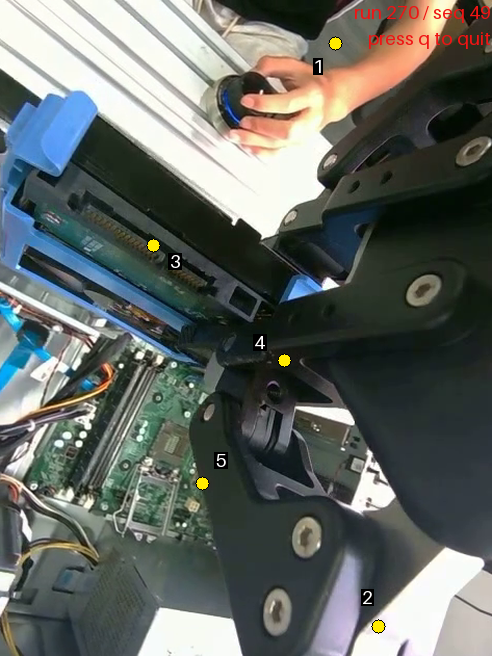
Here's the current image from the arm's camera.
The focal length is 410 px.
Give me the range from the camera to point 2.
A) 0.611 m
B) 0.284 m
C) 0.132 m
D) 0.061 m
D

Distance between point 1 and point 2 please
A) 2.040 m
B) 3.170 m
A

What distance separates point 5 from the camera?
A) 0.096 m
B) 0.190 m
A

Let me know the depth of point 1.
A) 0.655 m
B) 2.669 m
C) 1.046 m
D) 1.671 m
D

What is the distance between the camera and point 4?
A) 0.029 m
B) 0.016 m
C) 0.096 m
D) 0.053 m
C

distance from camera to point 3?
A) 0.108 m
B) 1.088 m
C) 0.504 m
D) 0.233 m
A

